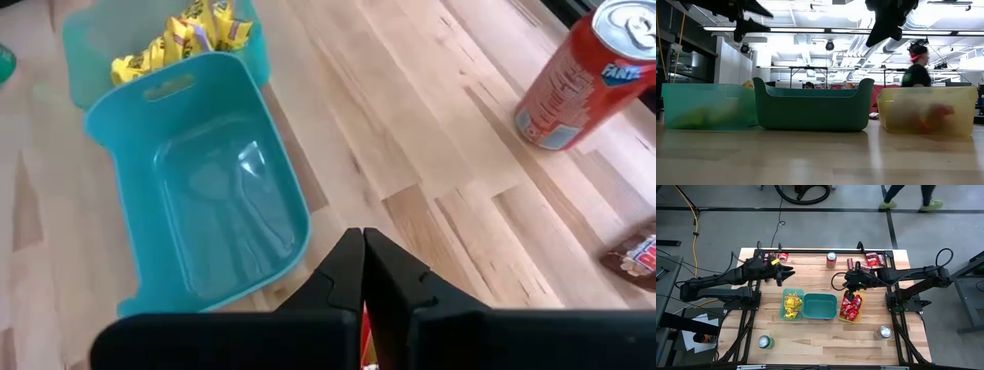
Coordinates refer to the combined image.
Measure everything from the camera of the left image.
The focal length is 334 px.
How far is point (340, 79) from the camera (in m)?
0.36
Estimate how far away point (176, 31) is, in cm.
29.8
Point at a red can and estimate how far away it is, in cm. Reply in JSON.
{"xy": [583, 75], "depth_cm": 22.8}
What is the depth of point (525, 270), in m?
0.28
